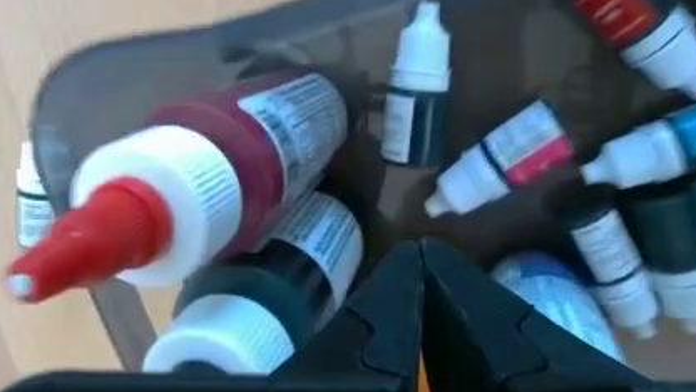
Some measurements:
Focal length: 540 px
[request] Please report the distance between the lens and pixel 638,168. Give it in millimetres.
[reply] About 159 millimetres
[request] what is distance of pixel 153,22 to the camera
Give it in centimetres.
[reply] About 19.2 centimetres
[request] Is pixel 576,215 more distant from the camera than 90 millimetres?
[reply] Yes
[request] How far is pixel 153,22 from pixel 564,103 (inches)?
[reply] About 5.7 inches
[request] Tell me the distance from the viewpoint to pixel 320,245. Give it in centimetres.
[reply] About 15.3 centimetres
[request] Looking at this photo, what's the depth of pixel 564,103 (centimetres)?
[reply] About 17.5 centimetres
